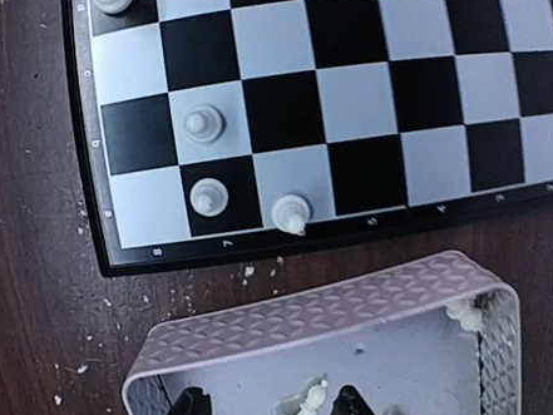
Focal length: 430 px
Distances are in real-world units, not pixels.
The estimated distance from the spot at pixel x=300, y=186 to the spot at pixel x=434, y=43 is 3.4 inches.
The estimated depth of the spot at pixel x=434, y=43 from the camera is 6.7 inches.
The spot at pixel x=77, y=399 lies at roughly 8.4 inches from the camera.
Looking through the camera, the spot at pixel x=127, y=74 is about 6.6 inches away.
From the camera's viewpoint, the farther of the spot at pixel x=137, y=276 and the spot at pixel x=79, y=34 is the spot at pixel x=137, y=276.
